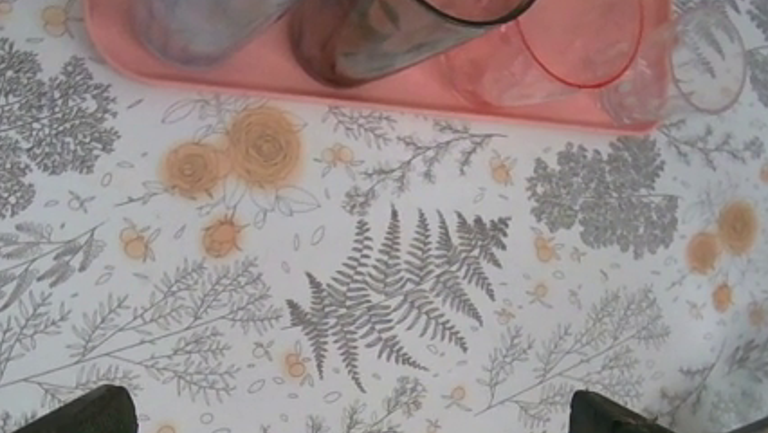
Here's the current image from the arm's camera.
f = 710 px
The tray at pixel x=264, y=67 sits toward which compass direction, west or east, if this photo was taken with the camera level and looking south? Answer: east
With sorted(objs, key=lambda o: -o.x), would the tray at pixel x=264, y=67 appear before or after a detection at the image's centre column? Answer: after
